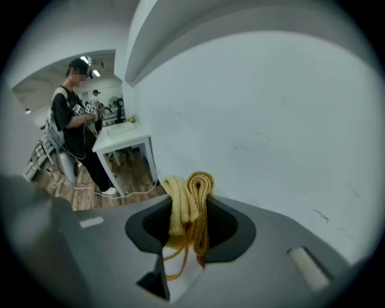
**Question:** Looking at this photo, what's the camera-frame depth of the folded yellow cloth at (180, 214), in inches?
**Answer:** Roughly 3.1 inches

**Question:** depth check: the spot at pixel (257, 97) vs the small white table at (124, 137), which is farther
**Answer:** The small white table at (124, 137)

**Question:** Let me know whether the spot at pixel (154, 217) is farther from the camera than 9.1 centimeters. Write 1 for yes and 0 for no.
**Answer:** 0

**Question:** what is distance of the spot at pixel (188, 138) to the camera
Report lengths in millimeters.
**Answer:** Roughly 404 millimeters

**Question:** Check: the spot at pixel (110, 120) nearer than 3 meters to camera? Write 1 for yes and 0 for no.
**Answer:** 1

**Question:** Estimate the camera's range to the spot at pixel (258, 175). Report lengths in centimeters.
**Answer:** Roughly 20.5 centimeters

